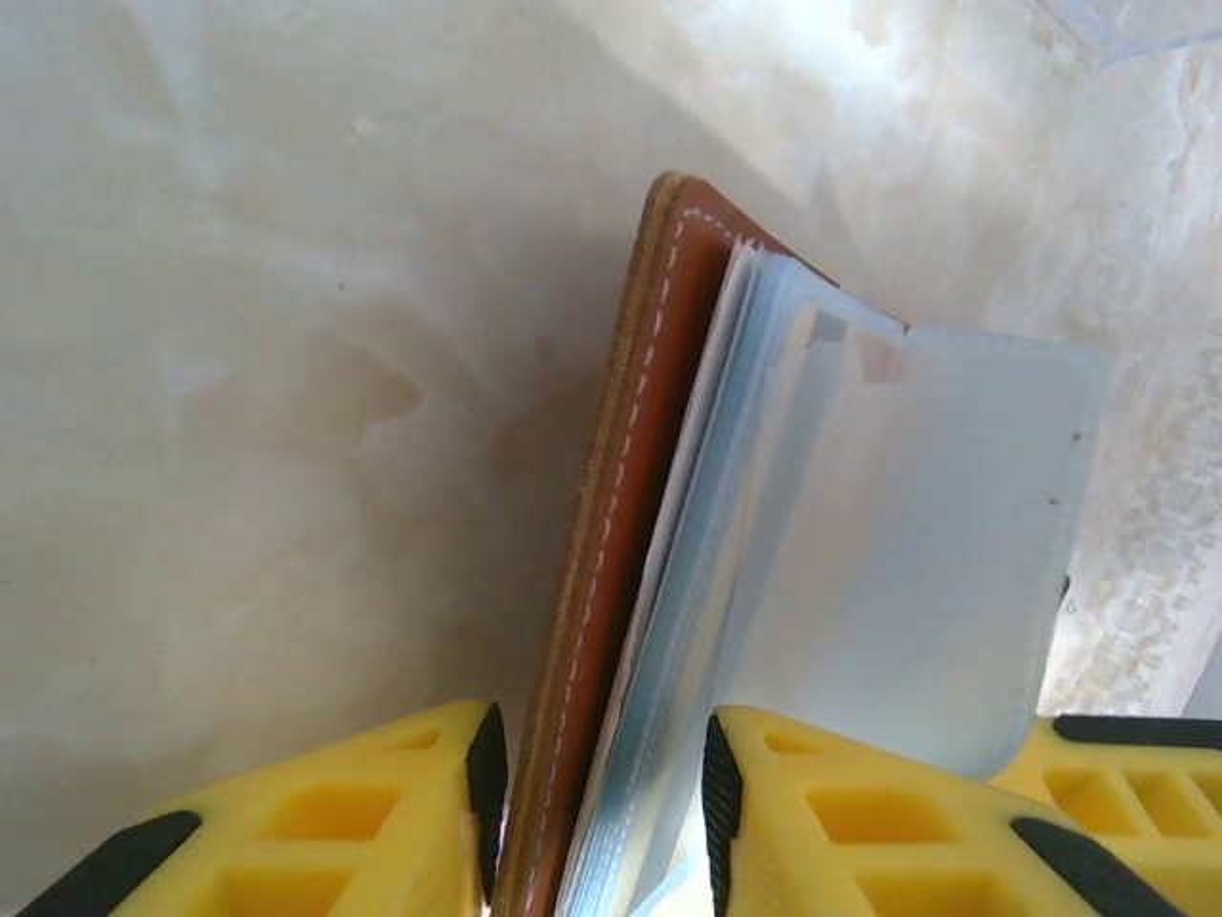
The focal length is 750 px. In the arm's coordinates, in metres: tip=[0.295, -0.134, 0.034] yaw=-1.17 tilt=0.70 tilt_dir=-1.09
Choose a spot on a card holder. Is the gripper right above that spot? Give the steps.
Card holder: pixel (617, 533)
Where the gripper would land: (604, 739)
Gap right in the picture ≈ 0.000 m
Gap up in the picture ≈ 0.029 m
Picture right, in the arm's axes = (cos(yaw), sin(yaw)) = (cos(-1.17), sin(-1.17)) = (0.390, -0.921)
Picture up, in the arm's axes = (-sin(yaw), cos(yaw)) = (0.921, 0.390)
Move = gap right × picture right + gap up × picture up = 0.000 × (0.390, -0.921) + 0.029 × (0.921, 0.390) = (0.027, 0.011) m
Target = tip + move = (0.295, -0.134) + (0.027, 0.011) = (0.322, -0.123) m
Length of the move = √(0.027² + 0.011²) = 0.029 m
Lined up (within 0.02 m)? 0.029 ≥ 0.02, so no
